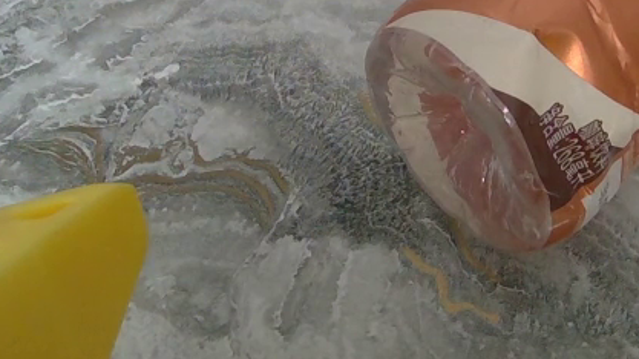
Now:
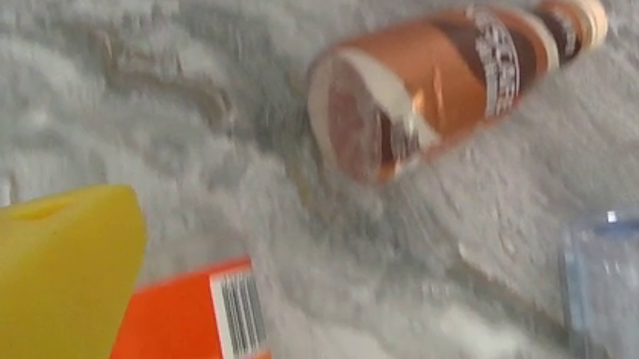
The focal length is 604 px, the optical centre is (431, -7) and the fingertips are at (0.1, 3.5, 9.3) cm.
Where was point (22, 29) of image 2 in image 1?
out of view
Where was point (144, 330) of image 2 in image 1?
out of view
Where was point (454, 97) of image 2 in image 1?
out of view
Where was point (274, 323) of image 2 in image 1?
out of view
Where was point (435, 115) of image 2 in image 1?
[619, 74]
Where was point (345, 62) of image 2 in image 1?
[413, 40]
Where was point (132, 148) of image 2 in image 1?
[148, 307]
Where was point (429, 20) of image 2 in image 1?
out of view
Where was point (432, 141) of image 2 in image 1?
[633, 124]
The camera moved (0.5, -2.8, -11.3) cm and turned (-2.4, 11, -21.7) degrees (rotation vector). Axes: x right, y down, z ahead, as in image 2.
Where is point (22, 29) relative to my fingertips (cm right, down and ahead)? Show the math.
Same point in image 1: out of view, so can't triangulate
Depth ≈ 25.2 cm
Right of the camera ≈ -17.4 cm
Down from the camera ≈ 1.6 cm
From the fingertips = (right, down, depth) - fingertips = (-17.4, 1.6, 25.2) - (0.1, 3.5, 9.3) = (-17.5, -1.9, 15.9) cm
Is that point where the fingertips would close? no
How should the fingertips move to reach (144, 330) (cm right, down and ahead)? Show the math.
Same point in image 1: out of view, so can't triangulate
Depth ≈ 16.0 cm
Right of the camera ≈ -7.7 cm
Down from the camera ≈ 9.1 cm
From the fingertips = (right, down, depth) - fingertips = (-7.7, 9.1, 16.0) - (0.1, 3.5, 9.3) = (-7.8, 5.6, 6.7) cm
Is that point where the fingertips would close? no
